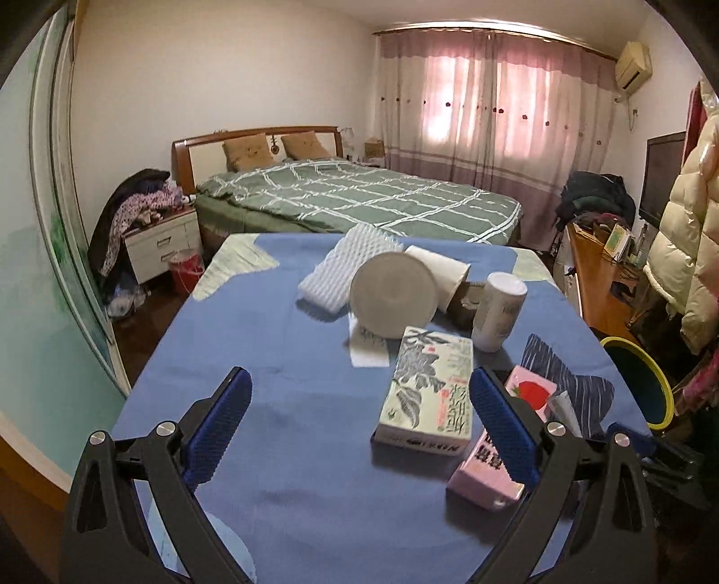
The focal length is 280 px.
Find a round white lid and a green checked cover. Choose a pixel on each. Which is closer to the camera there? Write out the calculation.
Round white lid: pixel (393, 290), depth: about 28.7 cm
Green checked cover: pixel (333, 195), depth: about 156.8 cm
Comparison: 28.7 < 156.8
Answer: round white lid
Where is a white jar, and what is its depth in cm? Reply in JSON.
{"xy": [505, 293], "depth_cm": 23.9}
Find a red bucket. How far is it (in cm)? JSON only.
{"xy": [185, 264], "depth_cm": 154.1}
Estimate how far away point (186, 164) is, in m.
1.690
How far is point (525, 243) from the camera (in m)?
2.564
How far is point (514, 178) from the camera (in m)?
2.418
